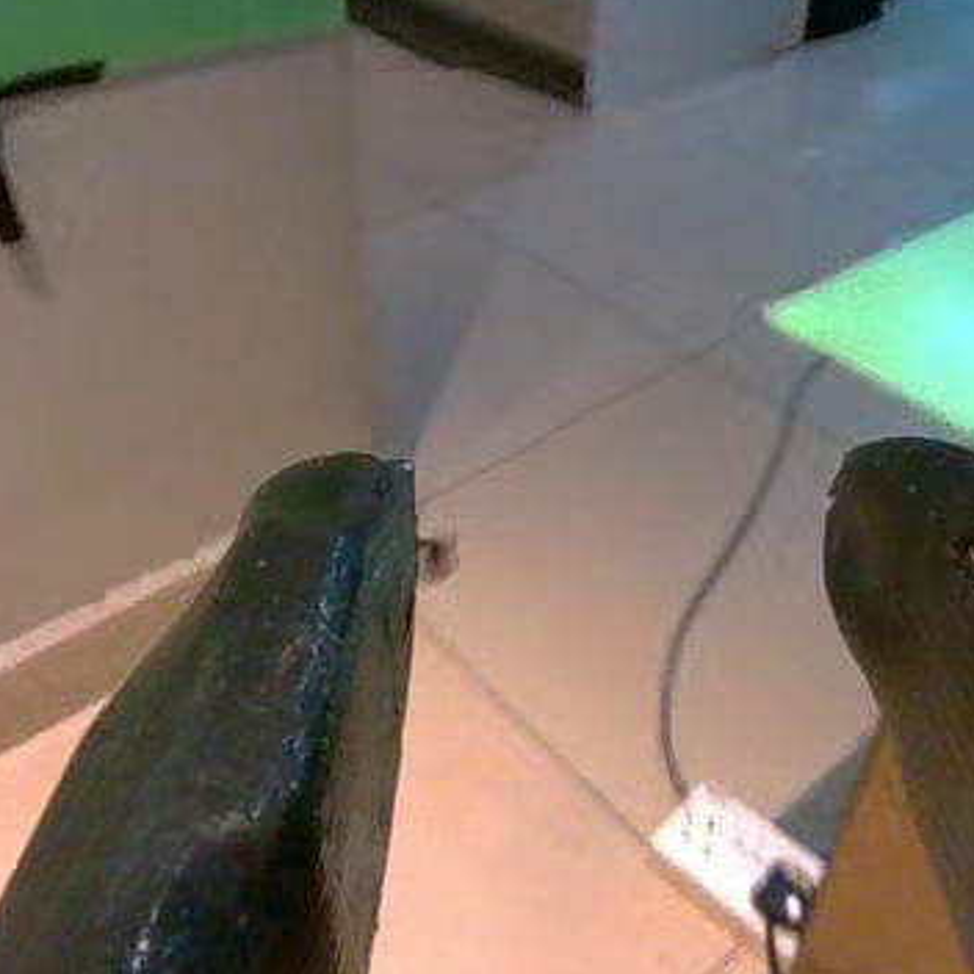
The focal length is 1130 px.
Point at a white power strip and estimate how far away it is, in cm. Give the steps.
Position in the image: (718, 839)
Endpoints: (705, 897), (768, 820)
Size in pixels = sqrt((768 - 705)^2 + (897 - 820)^2) = 99 px
True size ≈ 7.6 cm
Depth = focal length * true size / size in pixels = 1130 * 7.6 / 99 = 86.7 cm
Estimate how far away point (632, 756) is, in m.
0.93
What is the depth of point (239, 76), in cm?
82.9
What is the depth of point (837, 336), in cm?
49.2
